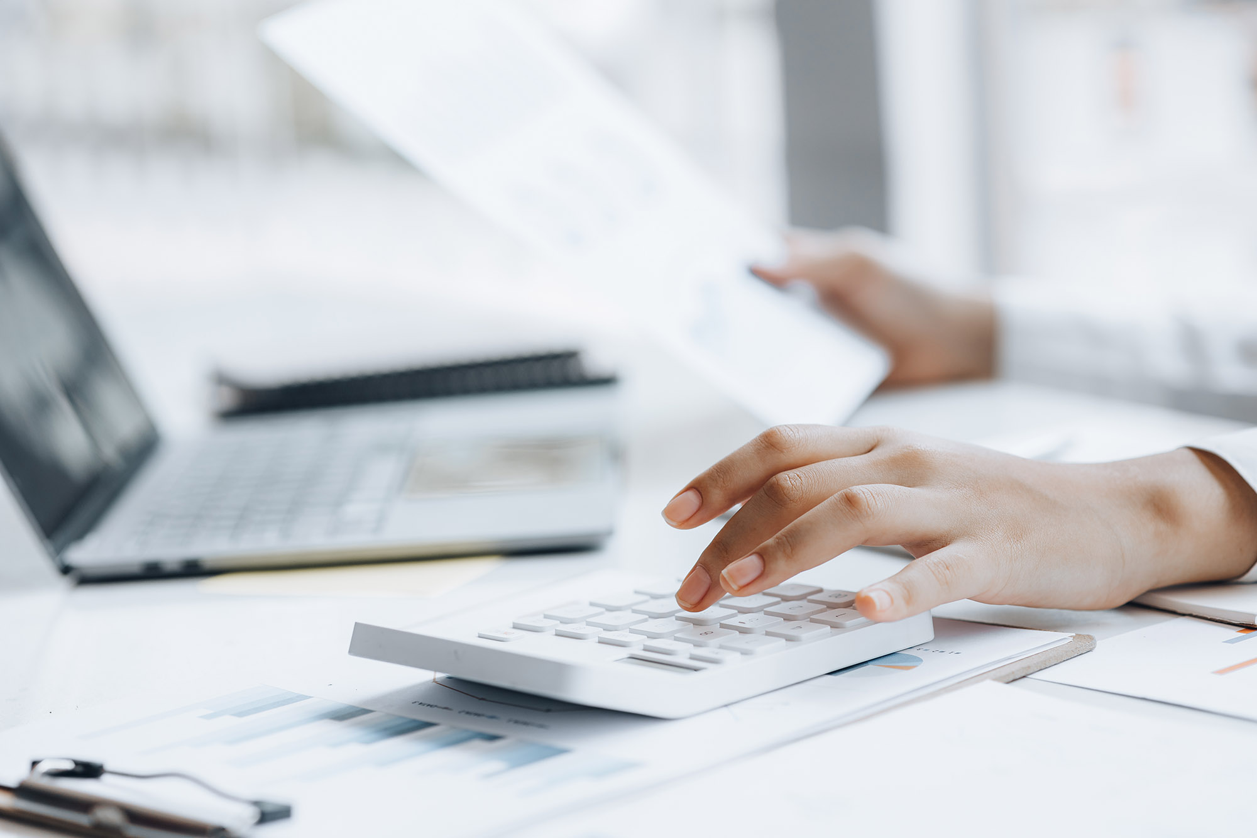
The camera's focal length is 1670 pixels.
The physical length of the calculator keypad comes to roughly 11.9 centimetres.
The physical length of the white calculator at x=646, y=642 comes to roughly 17.6 centimetres.
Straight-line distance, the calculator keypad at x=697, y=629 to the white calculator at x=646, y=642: 2.1 centimetres.
